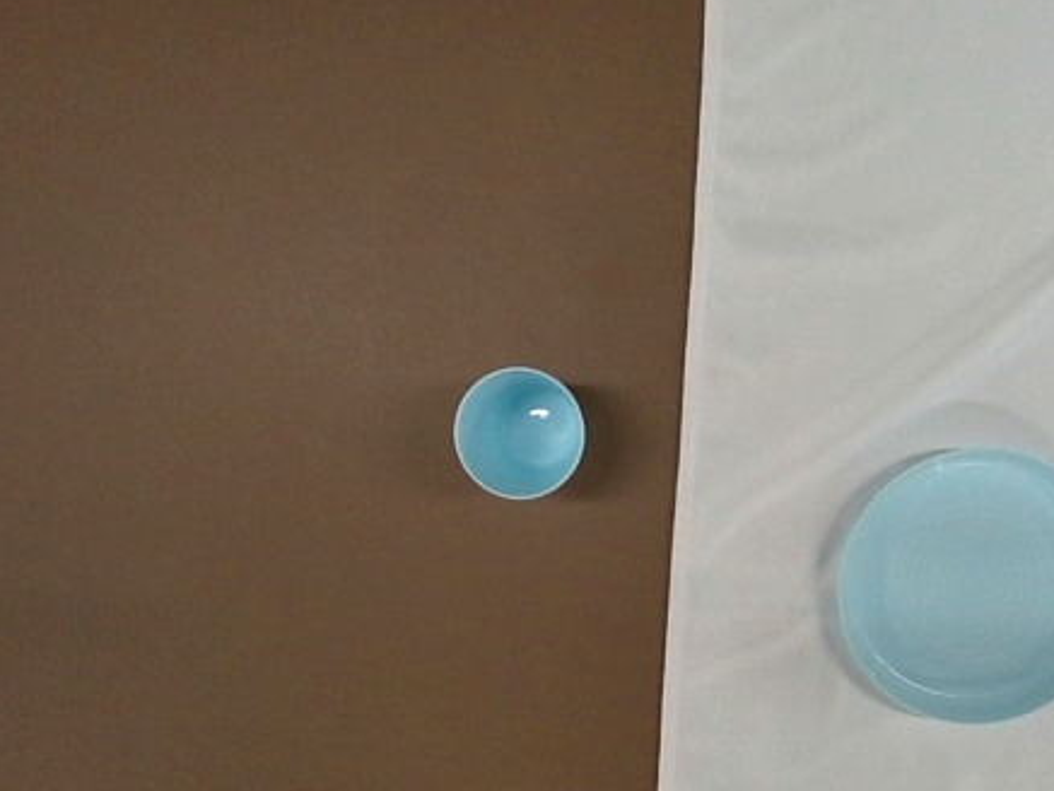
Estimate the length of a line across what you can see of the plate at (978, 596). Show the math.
Physical size ~ 18.4 cm
Opposite edges: (979, 449), (979, 722)
Apparent size = 722 - 449 = 273 px
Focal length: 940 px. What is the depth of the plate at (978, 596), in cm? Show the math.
Distance from the camera = focal length * physical size / apparent size = 940 * 18.4 / 273 = 63.4 cm
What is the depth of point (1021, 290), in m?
0.60
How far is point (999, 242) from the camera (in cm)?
59.8
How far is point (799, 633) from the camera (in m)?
0.63
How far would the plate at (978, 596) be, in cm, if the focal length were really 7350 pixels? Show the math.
Distance from the camera = focal length * physical size / apparent size = 7350 * 18.4 / 273 = 495.4 cm
